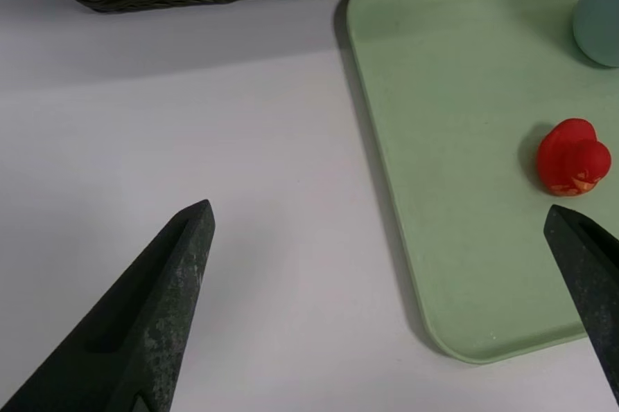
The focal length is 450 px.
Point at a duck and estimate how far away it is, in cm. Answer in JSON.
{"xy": [573, 158], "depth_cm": 27.2}
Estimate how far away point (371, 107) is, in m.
0.294
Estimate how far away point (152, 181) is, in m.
0.275
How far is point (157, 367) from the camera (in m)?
0.084
